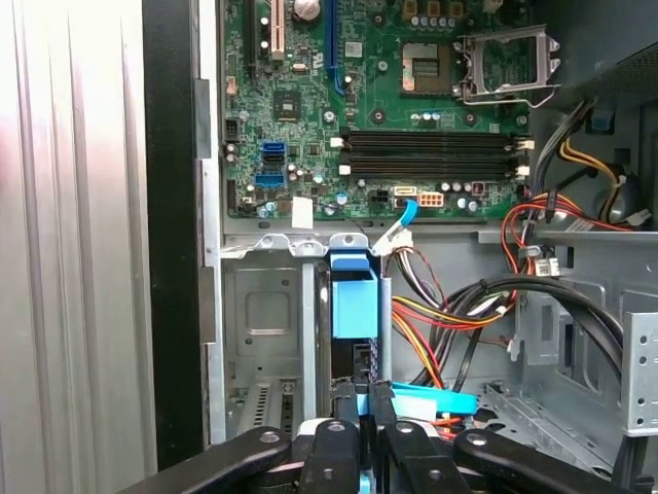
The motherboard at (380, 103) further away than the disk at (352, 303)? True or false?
true

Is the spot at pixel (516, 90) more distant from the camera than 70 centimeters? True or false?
false

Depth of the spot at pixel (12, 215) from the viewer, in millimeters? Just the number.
325

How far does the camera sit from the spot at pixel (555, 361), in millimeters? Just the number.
306

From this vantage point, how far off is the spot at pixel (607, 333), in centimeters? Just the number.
23.8

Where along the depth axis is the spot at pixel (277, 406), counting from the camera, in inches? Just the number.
11.6

